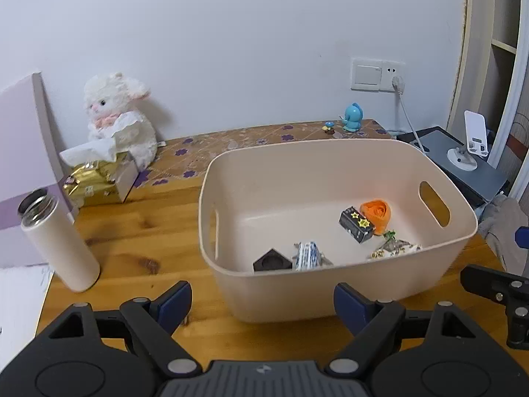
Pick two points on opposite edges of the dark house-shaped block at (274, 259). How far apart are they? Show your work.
Physical size ≈ 3.6 cm
Edge pixels: (255, 261), (287, 258)
Size in the image = sqrt((287 - 255)^2 + (261 - 258)^2) = 32 px
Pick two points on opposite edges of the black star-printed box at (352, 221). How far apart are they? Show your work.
Physical size ≈ 5.6 cm
Edge pixels: (342, 211), (370, 238)
Size in the image = sqrt((370 - 342)^2 + (238 - 211)^2) = 39 px
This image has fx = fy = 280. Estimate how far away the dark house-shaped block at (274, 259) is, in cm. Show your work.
Distance = focal length * physical size / size in the image = 280 * 3.6 / 32 = 31.5 cm
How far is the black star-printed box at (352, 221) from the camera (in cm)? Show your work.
Distance = focal length * physical size / size in the image = 280 * 5.6 / 39 = 40.2 cm
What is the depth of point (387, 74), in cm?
61.2
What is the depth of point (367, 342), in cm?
7.0
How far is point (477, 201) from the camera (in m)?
0.510
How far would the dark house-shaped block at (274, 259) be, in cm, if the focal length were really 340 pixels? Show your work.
Distance = focal length * physical size / size in the image = 340 * 3.6 / 32 = 38.2 cm
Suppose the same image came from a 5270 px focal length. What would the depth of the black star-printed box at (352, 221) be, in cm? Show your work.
Distance = focal length * physical size / size in the image = 5270 * 5.6 / 39 = 756.7 cm
